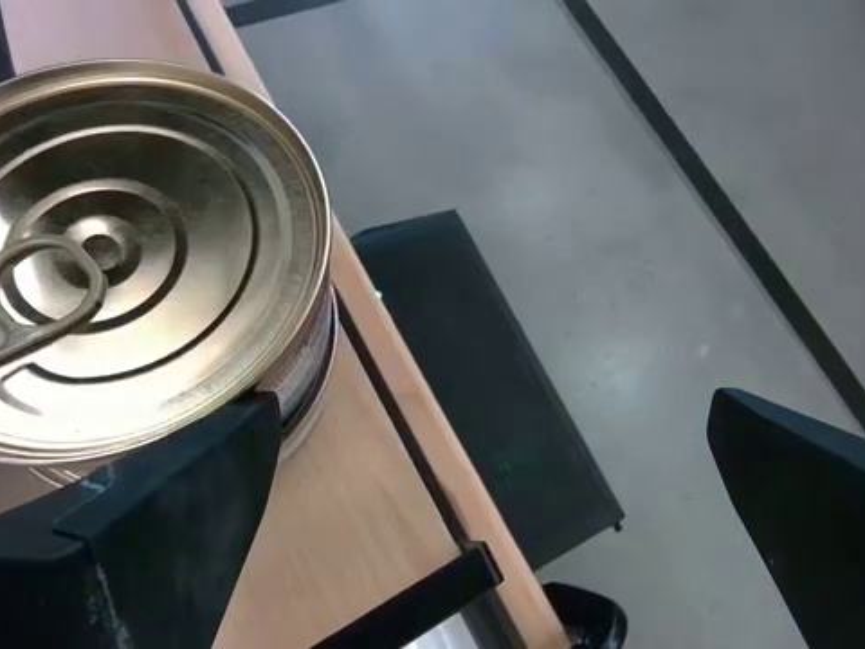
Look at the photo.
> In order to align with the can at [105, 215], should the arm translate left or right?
Left
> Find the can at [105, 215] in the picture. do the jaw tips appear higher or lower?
Lower
